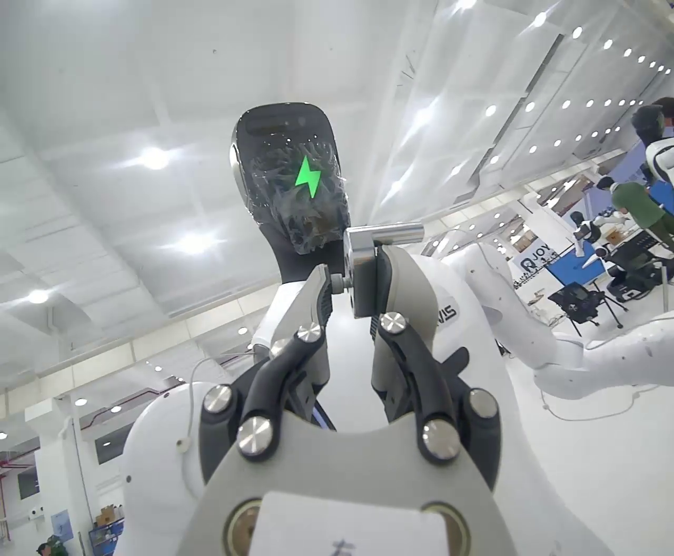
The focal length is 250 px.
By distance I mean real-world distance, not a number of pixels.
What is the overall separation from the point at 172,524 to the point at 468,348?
1.054 feet

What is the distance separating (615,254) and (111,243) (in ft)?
21.810

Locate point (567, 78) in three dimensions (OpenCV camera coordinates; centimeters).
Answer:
(460.3, -397.4, 497.6)

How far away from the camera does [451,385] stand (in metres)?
0.076

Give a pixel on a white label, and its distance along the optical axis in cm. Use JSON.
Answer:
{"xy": [341, 525], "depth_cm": 4.3}

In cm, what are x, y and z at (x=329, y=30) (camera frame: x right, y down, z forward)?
(-25.1, -306.8, 311.6)

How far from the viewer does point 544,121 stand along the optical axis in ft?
18.468

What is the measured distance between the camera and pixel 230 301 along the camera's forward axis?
5.156m

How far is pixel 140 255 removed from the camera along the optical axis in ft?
12.509

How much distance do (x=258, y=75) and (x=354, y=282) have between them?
4.031 metres

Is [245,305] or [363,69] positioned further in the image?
[245,305]

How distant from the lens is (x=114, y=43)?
88.67 inches

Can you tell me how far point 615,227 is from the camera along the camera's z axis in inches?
117.91

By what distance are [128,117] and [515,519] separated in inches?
166.74

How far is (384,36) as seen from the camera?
11.229ft

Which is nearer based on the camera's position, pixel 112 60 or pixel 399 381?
pixel 399 381

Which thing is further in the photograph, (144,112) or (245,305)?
(245,305)

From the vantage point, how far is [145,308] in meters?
4.275
